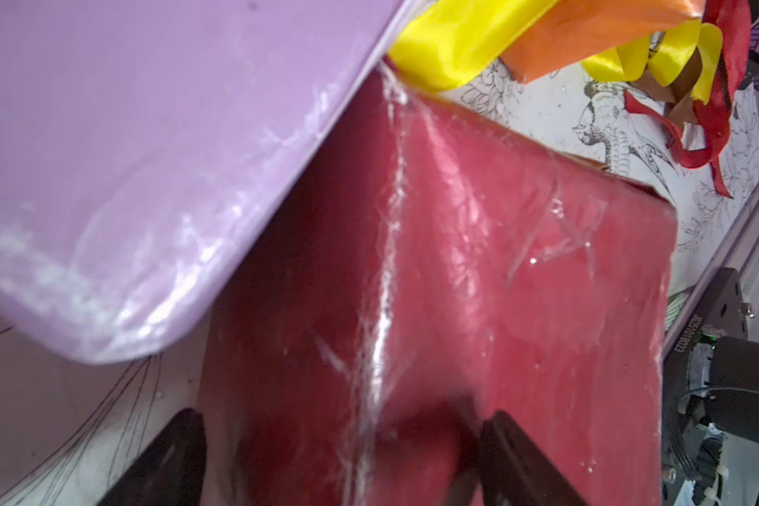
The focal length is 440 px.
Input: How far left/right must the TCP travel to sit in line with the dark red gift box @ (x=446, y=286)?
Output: Right by 0.019 meters.
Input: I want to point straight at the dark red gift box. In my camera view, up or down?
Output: Up.
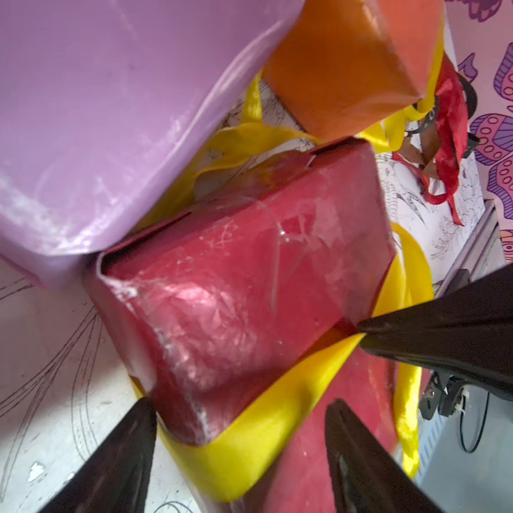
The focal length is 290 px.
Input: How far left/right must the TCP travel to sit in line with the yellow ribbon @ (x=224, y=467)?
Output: Left by 0.005 meters.
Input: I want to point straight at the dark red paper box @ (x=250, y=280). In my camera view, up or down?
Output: Up.
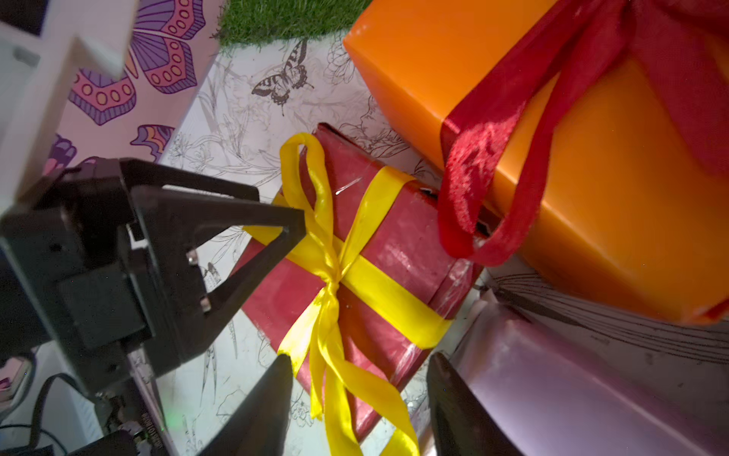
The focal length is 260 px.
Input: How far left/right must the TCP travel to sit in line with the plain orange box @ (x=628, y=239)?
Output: Right by 0.085 meters.
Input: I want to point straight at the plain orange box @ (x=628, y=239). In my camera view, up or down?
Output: Up.
